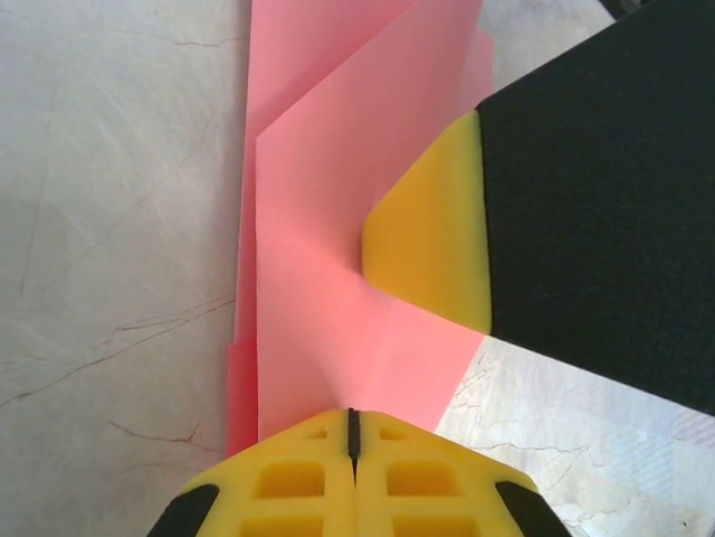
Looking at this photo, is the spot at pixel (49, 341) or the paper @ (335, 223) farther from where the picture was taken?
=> The paper @ (335, 223)
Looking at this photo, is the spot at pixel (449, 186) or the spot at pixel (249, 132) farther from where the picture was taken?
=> The spot at pixel (249, 132)
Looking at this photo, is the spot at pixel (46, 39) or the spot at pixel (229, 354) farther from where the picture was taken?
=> The spot at pixel (229, 354)
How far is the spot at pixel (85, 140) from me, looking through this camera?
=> Roughly 76mm
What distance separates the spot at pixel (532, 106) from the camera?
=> Roughly 64mm
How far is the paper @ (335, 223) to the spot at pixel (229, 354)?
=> Roughly 38mm
